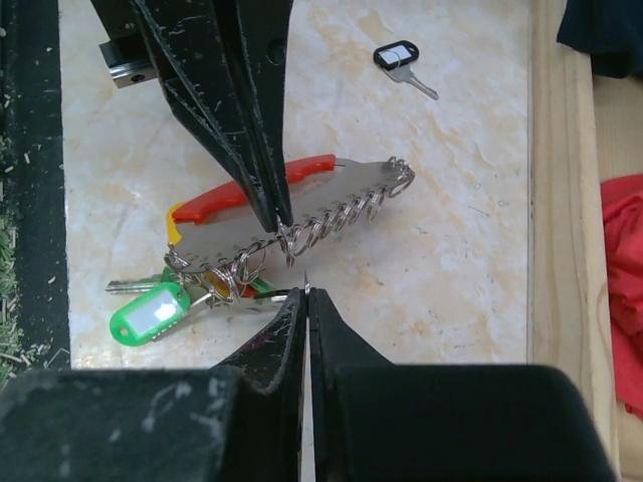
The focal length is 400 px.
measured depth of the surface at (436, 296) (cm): 27
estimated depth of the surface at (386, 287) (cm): 27
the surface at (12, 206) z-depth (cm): 24
